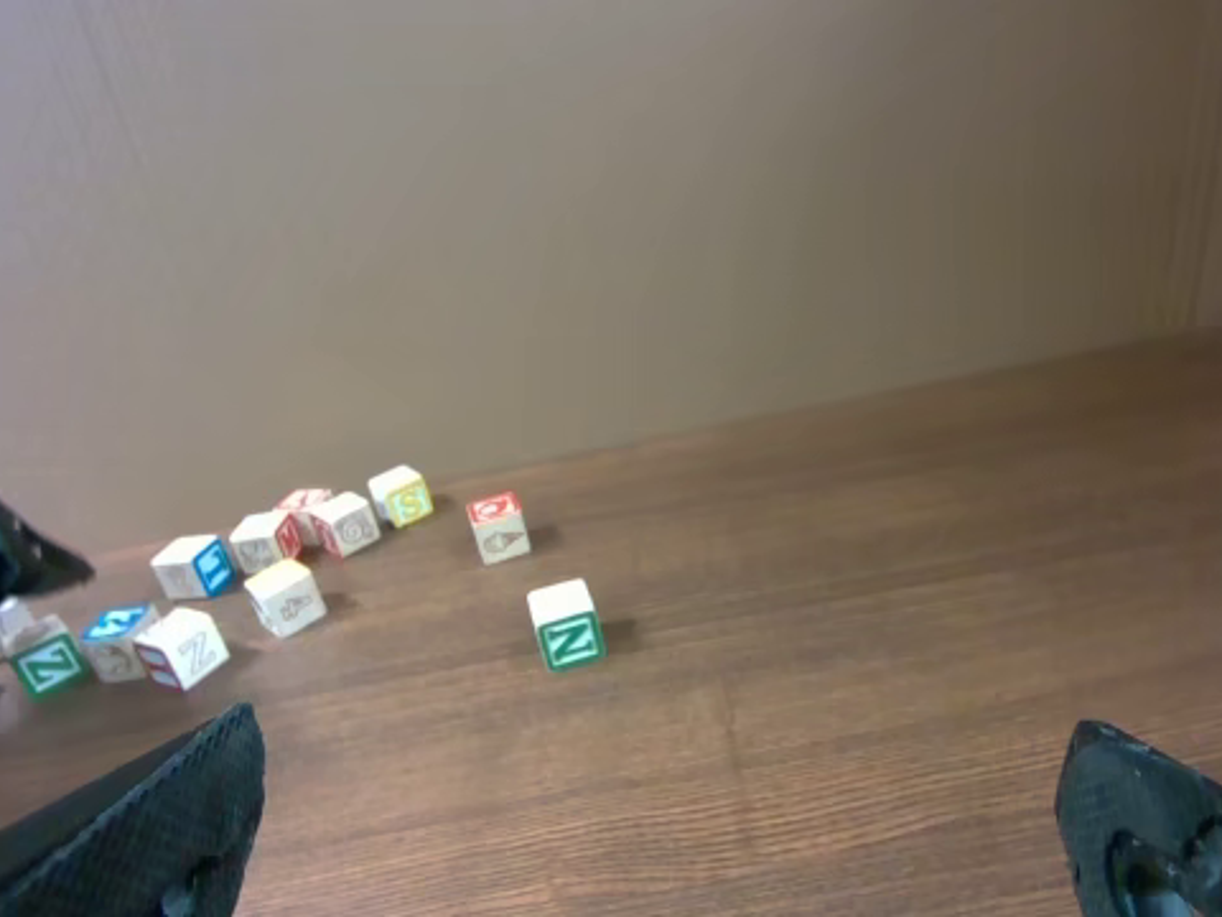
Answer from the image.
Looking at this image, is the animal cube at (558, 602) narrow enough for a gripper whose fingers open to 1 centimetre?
no
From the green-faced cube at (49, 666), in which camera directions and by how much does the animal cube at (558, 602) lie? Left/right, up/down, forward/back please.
right: 29.3 centimetres, then up: 4.6 centimetres, then back: 5.1 centimetres
